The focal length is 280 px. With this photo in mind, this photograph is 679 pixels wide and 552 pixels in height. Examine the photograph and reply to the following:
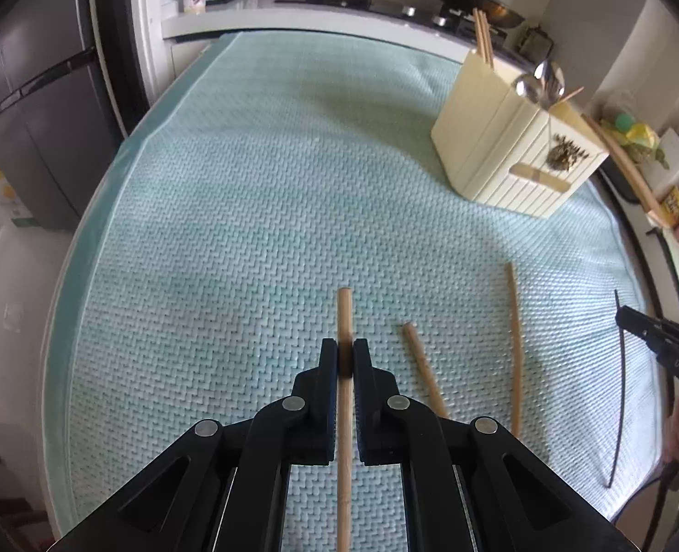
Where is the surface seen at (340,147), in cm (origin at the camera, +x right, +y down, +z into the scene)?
(0.1, -12.7, 25.9)

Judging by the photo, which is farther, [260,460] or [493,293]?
[493,293]

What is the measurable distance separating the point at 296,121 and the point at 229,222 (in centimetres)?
15.0

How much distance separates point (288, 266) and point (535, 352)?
21.9 cm

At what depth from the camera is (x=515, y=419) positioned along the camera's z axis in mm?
169

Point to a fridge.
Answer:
(32, 108)

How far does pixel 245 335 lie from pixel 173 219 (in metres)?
0.117

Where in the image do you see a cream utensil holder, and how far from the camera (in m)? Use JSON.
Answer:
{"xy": [514, 154], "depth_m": 0.199}

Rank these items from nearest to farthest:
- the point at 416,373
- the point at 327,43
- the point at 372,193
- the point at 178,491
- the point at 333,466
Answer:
the point at 178,491, the point at 333,466, the point at 416,373, the point at 372,193, the point at 327,43

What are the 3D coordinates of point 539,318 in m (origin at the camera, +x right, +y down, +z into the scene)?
(0.186, 0.040, 0.215)

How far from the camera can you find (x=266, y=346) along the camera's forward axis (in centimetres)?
17.1

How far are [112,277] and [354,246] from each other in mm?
195

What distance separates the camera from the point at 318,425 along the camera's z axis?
0.241 ft

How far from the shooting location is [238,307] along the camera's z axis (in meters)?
0.179

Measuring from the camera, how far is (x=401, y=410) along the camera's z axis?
74 mm

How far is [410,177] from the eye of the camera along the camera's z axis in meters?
0.260

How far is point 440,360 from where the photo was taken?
18.5 cm

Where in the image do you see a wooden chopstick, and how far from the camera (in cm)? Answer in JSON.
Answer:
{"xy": [344, 311], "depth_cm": 13.8}

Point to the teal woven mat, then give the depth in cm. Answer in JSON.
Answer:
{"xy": [252, 200], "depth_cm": 22.0}

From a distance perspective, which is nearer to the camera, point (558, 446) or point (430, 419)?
point (430, 419)

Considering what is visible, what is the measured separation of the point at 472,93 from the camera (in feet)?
0.689

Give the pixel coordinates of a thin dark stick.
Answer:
(623, 384)
